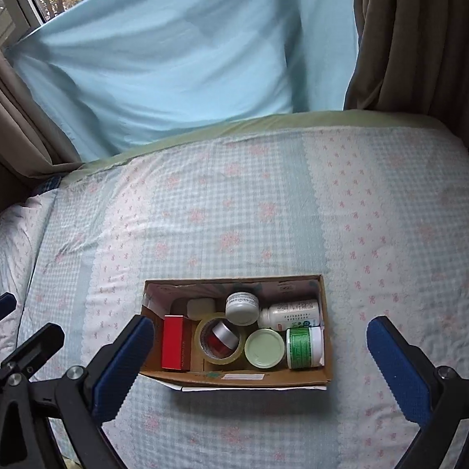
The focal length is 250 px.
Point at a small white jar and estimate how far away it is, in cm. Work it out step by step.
Position in the image: (241, 306)
Edge pixels: (225, 309), (259, 309)
Span in the image = 259 - 225 = 34 px
Actual span ≈ 5.6 cm
Depth = focal length × actual span / span in the image = 250 × 5.6 / 34 = 41.2 cm
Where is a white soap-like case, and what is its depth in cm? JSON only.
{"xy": [201, 307], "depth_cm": 47.5}
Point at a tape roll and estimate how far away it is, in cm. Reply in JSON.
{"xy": [205, 352], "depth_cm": 41.5}
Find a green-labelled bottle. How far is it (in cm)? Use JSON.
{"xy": [303, 347], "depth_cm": 36.7}
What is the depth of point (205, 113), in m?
0.92
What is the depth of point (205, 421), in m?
0.39
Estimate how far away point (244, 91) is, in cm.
83.9
